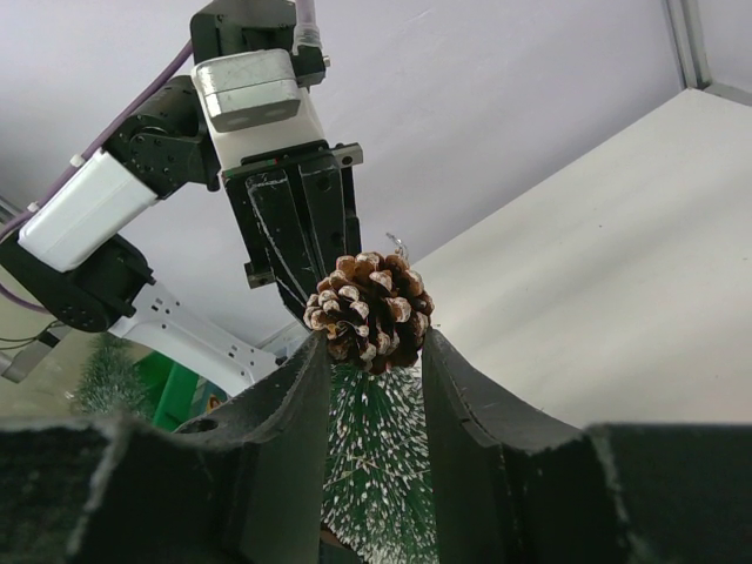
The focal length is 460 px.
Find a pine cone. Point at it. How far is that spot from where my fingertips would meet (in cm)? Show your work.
Where the fingertips would meet: at (377, 337), depth: about 14.9 cm
Pine cone: at (371, 306), depth: about 14.8 cm
Forward = object depth - fingertip depth = 14.8 - 14.9 = -0.1 cm
Right of the fingertips: about -0.2 cm
Down from the fingertips: about -1.0 cm
Distance = sqrt(forward^2 + right^2 + down^2) = sqrt((-0.1)^2 + (-0.2)^2 + (-1.0)^2) = 1.0 cm
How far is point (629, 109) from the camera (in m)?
0.780
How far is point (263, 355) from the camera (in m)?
0.615
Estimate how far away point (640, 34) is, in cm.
71.0
